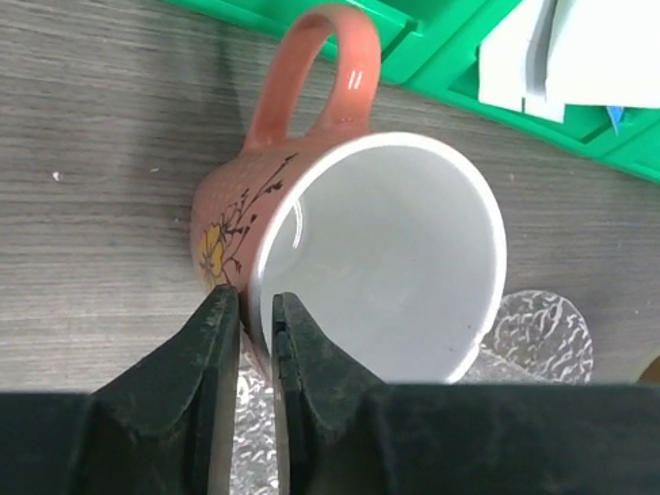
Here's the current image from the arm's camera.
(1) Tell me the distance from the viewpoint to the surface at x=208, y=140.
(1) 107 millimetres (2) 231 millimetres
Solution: 2
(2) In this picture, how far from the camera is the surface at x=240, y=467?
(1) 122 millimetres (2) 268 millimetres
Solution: 2
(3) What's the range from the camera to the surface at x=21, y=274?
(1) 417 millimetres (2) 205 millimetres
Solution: 2
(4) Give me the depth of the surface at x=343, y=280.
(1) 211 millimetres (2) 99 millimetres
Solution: 1
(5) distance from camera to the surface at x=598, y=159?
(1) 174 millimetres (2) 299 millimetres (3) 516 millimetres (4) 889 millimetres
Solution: 2
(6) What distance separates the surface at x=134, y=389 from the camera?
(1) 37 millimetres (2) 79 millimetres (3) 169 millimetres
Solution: 2
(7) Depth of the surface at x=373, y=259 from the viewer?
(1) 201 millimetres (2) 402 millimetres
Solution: 1
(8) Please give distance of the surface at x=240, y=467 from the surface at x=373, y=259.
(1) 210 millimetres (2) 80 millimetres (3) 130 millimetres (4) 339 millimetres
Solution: 3
